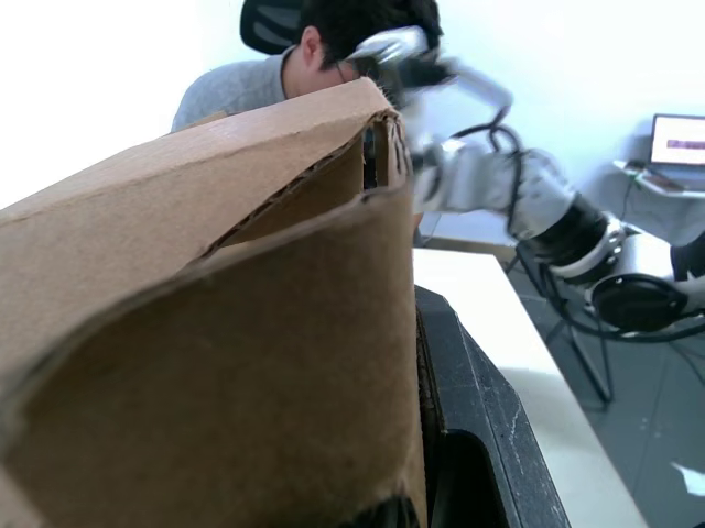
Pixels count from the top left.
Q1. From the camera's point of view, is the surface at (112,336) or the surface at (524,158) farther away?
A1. The surface at (524,158).

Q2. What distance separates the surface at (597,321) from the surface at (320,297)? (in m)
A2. About 0.421m.

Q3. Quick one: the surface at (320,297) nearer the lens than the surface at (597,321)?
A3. Yes.

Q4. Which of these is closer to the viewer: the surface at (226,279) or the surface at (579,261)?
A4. The surface at (226,279).

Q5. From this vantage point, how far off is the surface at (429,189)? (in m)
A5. About 0.378m.

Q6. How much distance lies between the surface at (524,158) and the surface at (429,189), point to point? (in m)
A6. About 0.083m.

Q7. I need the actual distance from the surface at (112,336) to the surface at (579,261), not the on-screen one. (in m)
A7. About 0.399m.

